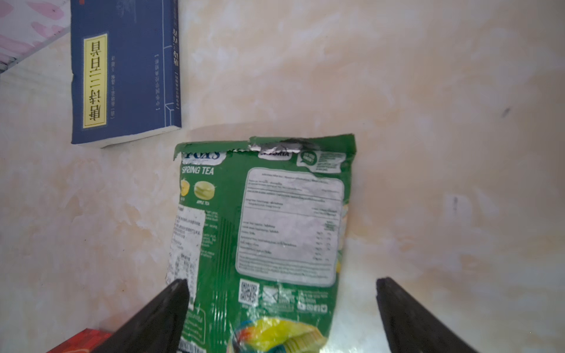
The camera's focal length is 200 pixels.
Query: After a left-right flip of the image, is the green packet at <259, 231> to the left or right of the blue booklet?
Result: left
Query: Would a person facing the camera see the blue booklet to the left of the green packet at <259, 231>?
Result: no
Query: Which direction should the blue booklet be pushed, away from the camera or toward the camera, so it ends up the same distance from the lens as the green packet at <259, 231>?
Result: toward the camera
Query: A robot must reject the incorrect claim about distance to the camera. Which does it reject: the blue booklet is nearer or the green packet at <259, 231> is nearer?
Result: the blue booklet is nearer
Query: Sorting by position in the frame with the lowest in the image listed first, which of the blue booklet or the green packet at <259, 231> comes first?
Result: the green packet
